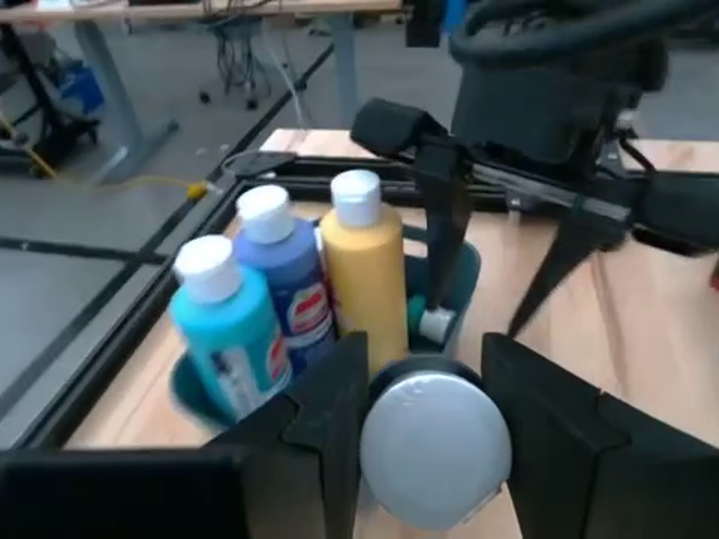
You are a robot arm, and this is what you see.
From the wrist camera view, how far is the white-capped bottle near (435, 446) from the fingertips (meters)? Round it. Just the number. 0.03
